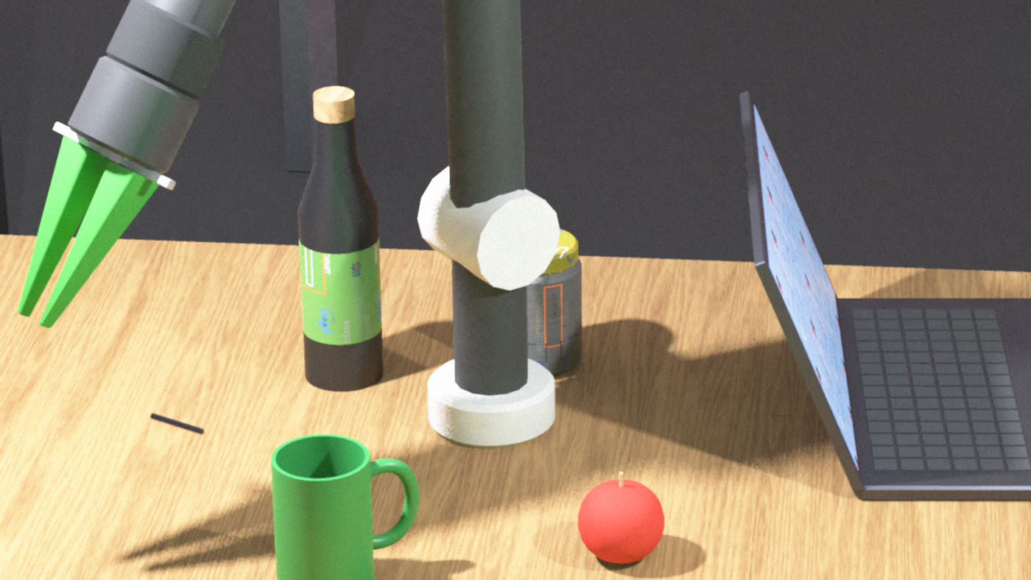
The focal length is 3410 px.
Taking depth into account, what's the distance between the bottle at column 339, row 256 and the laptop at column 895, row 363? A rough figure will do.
Around 0.4 meters

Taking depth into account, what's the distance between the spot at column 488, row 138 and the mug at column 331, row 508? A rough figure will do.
Around 0.3 meters

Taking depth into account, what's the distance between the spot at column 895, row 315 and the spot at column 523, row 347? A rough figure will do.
Around 0.3 meters

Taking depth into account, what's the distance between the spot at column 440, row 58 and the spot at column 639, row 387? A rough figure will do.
Around 3.0 meters

